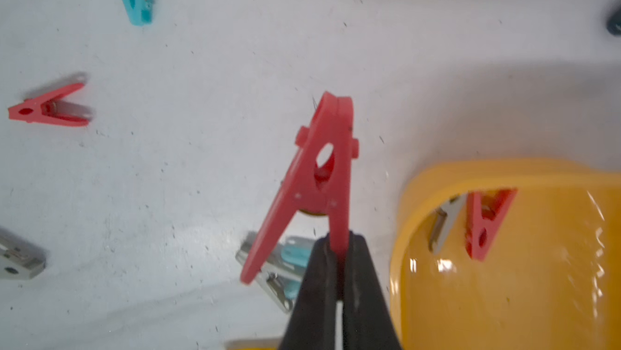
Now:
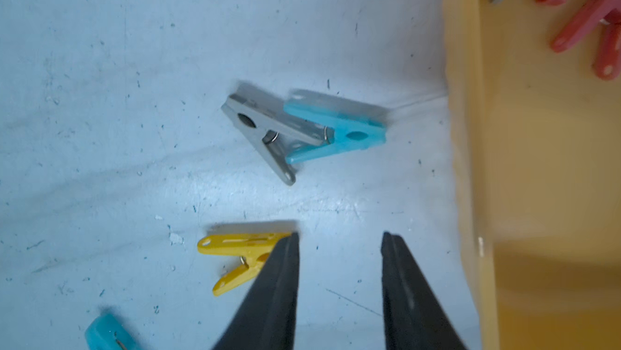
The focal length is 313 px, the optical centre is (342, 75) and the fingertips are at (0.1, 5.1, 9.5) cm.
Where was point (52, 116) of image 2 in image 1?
[109, 260]
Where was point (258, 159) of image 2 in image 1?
[263, 292]
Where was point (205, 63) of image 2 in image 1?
[222, 218]
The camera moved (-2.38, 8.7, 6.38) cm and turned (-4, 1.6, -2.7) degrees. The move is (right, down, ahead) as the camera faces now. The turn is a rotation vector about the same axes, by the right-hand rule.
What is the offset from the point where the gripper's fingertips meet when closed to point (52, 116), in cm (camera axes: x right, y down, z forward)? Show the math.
Same point in image 1: (109, 260)
Lens distortion: small, but non-square pixels can throw off triangulation
Depth by eye ≈ 18.4 cm
Right of the camera = (x - centre x) × depth / focal length = (52 - 342) × 18.4 / 313 = -17.0 cm
Down from the camera = (y - centre y) × depth / focal length = (116 - 75) × 18.4 / 313 = 2.4 cm
From the fingertips = (right, down, depth) - fingertips = (-17.0, 2.4, 18.4) - (0.1, 5.1, 9.5) = (-17.1, -2.7, 8.9) cm
Is that point where the fingertips would close? no
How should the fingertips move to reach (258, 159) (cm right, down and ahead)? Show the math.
Same point in image 1: (263, 292)
Lens distortion: small, but non-square pixels can throw off triangulation
Depth by eye ≈ 18.3 cm
Right of the camera ≈ -4.9 cm
Down from the camera ≈ 4.6 cm
From the fingertips = (right, down, depth) - fingertips = (-4.9, 4.6, 18.3) - (0.1, 5.1, 9.5) = (-5.0, -0.5, 8.8) cm
Is that point where the fingertips would close? no
